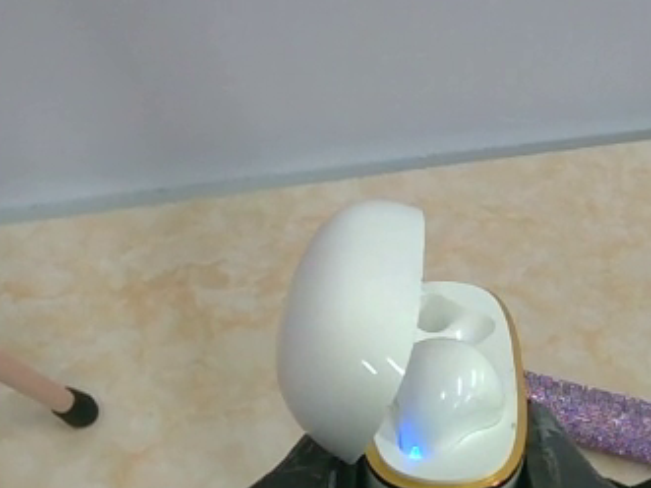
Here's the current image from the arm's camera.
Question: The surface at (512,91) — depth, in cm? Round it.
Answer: About 79cm.

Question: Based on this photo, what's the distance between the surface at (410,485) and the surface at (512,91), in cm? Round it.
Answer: About 73cm.

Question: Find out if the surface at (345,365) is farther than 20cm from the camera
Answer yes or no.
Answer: No.

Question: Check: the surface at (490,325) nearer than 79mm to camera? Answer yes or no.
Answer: No.

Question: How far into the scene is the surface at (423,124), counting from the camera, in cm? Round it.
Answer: About 77cm.

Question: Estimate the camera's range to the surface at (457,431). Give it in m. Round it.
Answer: About 0.11m.

